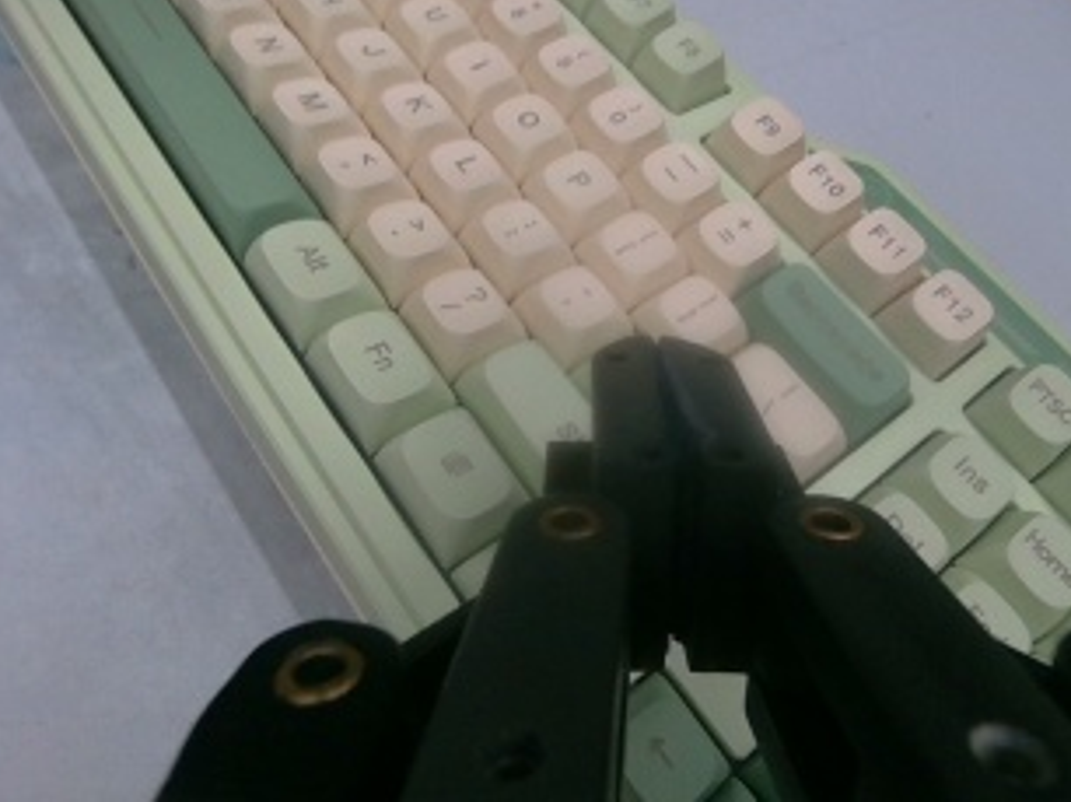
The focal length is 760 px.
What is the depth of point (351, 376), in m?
0.126
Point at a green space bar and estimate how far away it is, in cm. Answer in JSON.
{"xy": [236, 176], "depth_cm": 14.2}
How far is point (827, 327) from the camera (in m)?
0.148
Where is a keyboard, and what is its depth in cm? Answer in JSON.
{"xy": [453, 173], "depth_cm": 15.3}
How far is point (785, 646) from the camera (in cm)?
7.0
